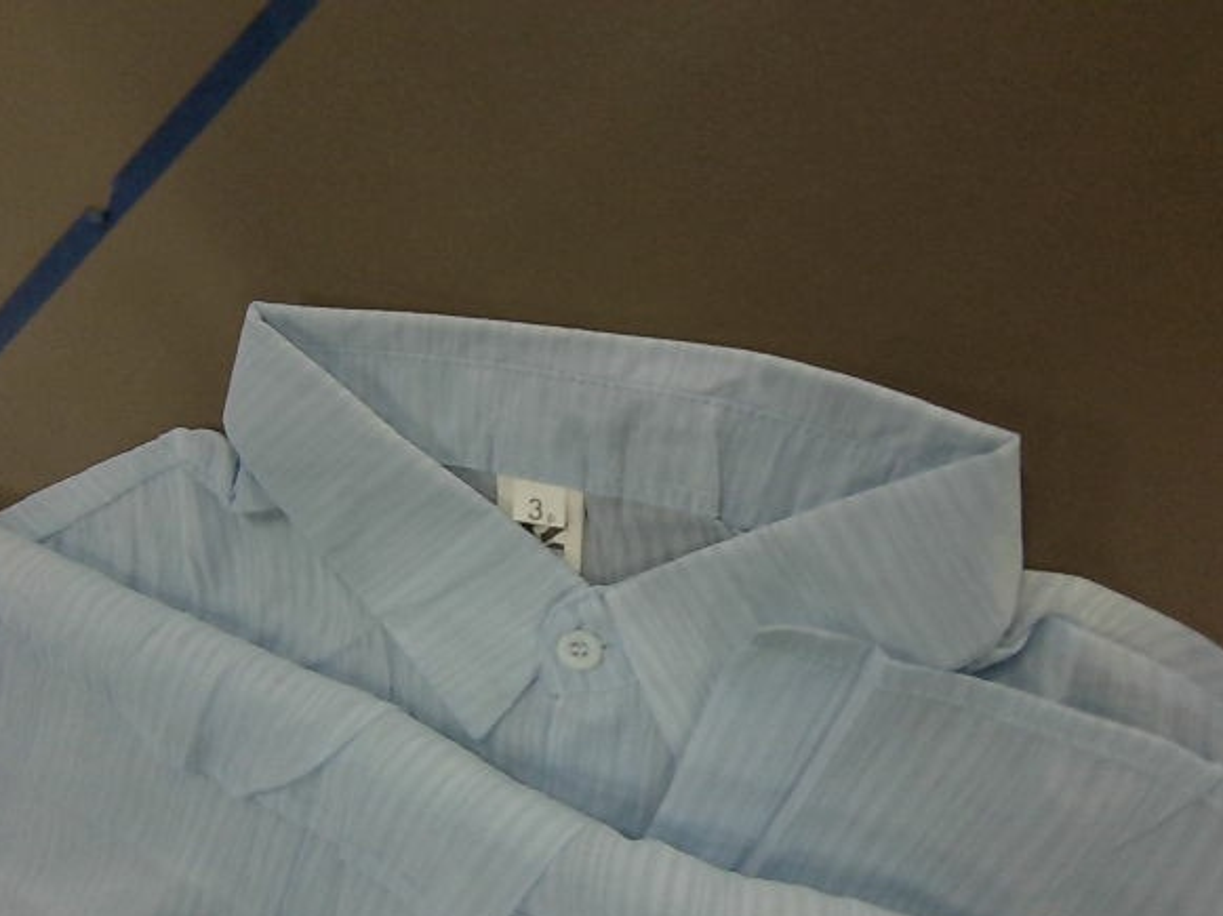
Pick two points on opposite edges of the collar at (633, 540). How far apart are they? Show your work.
Physical size ≈ 18.9 cm
Edge pixels: (283, 509), (1018, 576)
Size in pixels = sqrt((1018 - 283)^2 + (576 - 509)^2) = 738 px
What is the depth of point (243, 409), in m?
0.273
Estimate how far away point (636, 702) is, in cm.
24.9
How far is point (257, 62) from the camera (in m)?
0.257
